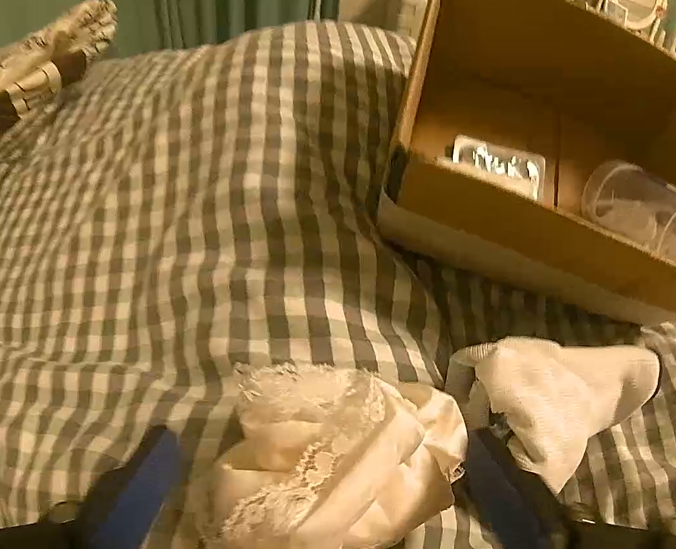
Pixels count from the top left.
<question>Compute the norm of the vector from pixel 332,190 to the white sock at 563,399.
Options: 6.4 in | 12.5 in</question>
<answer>6.4 in</answer>
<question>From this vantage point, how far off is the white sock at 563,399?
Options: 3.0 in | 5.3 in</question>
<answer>5.3 in</answer>
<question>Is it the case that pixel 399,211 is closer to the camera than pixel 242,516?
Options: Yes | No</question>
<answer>No</answer>
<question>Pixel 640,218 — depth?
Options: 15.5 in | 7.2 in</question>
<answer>7.2 in</answer>
